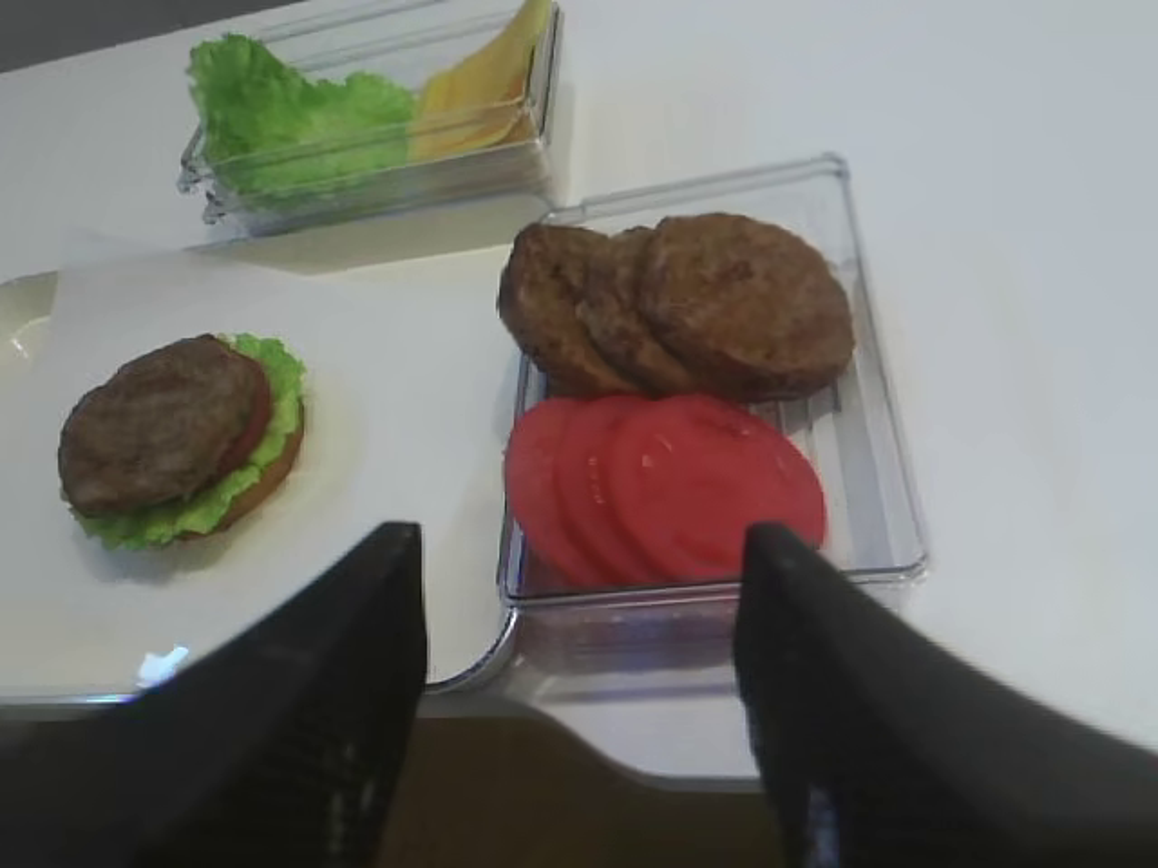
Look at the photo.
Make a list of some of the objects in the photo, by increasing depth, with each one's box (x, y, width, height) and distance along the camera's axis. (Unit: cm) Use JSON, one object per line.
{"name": "red tomato slice", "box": [555, 396, 100, 188], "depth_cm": 29.0}
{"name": "red tomato slice", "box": [503, 398, 100, 192], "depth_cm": 30.2}
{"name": "red tomato slice", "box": [608, 396, 219, 184], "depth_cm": 30.9}
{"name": "brown burger patty", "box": [577, 228, 123, 166], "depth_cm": 33.9}
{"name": "clear plastic tray", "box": [499, 156, 426, 488], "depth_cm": 34.2}
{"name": "brown burger patty", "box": [639, 213, 215, 188], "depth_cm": 34.4}
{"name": "brown burger patty", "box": [498, 224, 143, 172], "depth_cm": 34.8}
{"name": "green lettuce leaf", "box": [76, 333, 228, 217], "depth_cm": 37.1}
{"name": "red tomato slice", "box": [215, 354, 58, 125], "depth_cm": 38.0}
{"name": "brown burger patty", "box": [58, 335, 206, 182], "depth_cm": 38.2}
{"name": "white tray", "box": [0, 233, 519, 472], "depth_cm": 42.3}
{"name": "yellow cheese slice", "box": [411, 0, 139, 161], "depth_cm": 46.2}
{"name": "green lettuce leaf", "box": [188, 34, 228, 159], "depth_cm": 49.9}
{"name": "clear plastic tray", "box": [177, 0, 386, 235], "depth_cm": 54.3}

